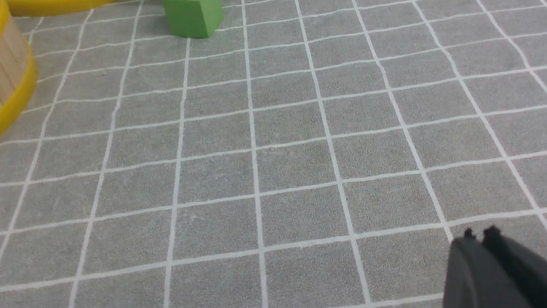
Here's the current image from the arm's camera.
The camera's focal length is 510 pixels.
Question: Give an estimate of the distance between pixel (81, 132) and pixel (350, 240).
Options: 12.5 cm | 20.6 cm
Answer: 20.6 cm

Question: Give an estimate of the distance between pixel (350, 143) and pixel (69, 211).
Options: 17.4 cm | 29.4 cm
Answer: 17.4 cm

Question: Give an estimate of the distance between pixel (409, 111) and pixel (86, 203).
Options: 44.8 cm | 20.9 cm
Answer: 20.9 cm

